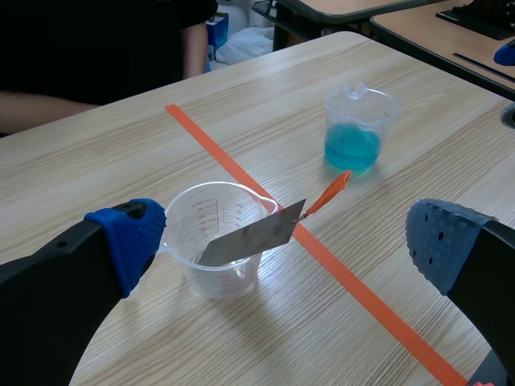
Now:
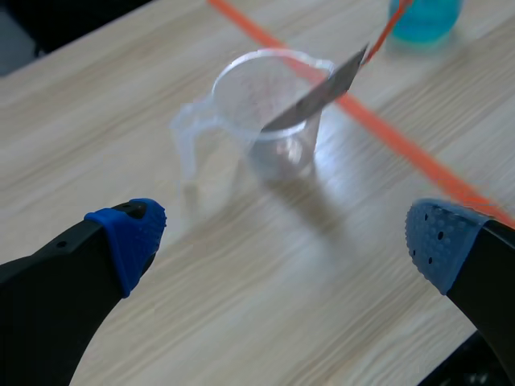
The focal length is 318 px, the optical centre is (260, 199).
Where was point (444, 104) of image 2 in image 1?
[370, 230]
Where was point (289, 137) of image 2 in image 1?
[236, 266]
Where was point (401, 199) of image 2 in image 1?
[336, 322]
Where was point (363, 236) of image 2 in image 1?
[301, 361]
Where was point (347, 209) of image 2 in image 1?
[287, 330]
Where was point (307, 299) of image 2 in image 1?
out of view
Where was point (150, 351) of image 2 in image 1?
out of view
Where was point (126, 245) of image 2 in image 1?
on the gripper
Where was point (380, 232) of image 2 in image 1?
[317, 355]
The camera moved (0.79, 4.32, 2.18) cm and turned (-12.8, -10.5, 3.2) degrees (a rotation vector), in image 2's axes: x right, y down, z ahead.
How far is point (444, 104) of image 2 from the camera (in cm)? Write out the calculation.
Same point in image 1: (370, 230)
Lens distortion: small
Without the rotation = (370, 230) rotated by (12.8, 10.5, -3.2) degrees = (441, 150)
Disparity in y = 150 − 104 = 46 px
Pixels from centre = 150 − 199 = -49 px
Depth = (focal length × move down − pixels from centre × move ahead) / disparity = (318 × 4.32 − (-49) × 2.18) / 46 = (1373.76 − (-106.82)) / 46 = 1480.58 / 46 = 32.2 cm
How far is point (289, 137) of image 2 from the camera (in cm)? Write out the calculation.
Same point in image 1: (236, 266)
Lens distortion: small
Without the rotation = (236, 266) rotated by (12.8, 10.5, -3.2) degrees = (296, 194)
Disparity in y = 194 − 137 = 57 px
Pixels from centre = 194 − 199 = -5 px
Depth = (focal length × move down − pixels from centre × move ahead) / disparity = (318 × 4.32 − (-5) × 2.18) / 57 = (1373.76 − (-10.9)) / 57 = 1384.66 / 57 = 24.3 cm
